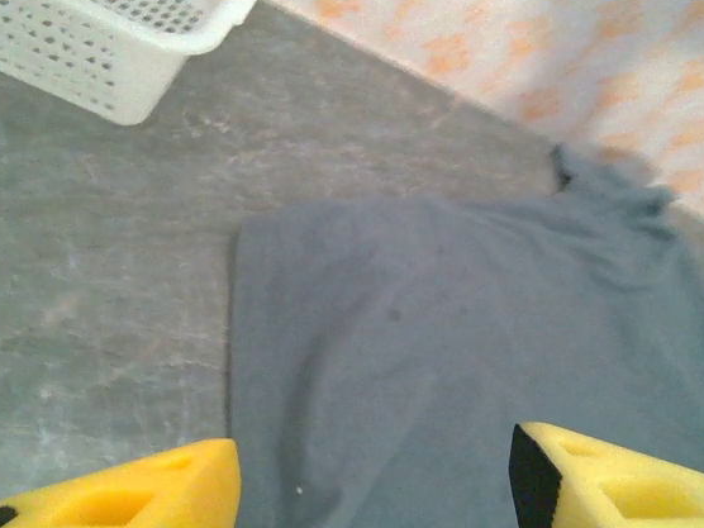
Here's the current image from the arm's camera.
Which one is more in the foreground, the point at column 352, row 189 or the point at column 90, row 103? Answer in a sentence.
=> Out of the point at column 352, row 189 and the point at column 90, row 103, closest to the camera is the point at column 90, row 103.
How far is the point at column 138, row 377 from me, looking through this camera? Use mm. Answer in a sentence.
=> The range from the camera to the point at column 138, row 377 is 267 mm.
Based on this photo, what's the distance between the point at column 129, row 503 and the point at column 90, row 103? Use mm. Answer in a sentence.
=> The distance separating the point at column 129, row 503 and the point at column 90, row 103 is roughly 326 mm.
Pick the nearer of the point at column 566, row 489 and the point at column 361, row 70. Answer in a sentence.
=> Of the point at column 566, row 489 and the point at column 361, row 70, nearest the camera position is the point at column 566, row 489.
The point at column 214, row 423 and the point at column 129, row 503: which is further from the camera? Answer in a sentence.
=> Between the point at column 214, row 423 and the point at column 129, row 503, the greater distance from the camera belongs to the point at column 214, row 423.
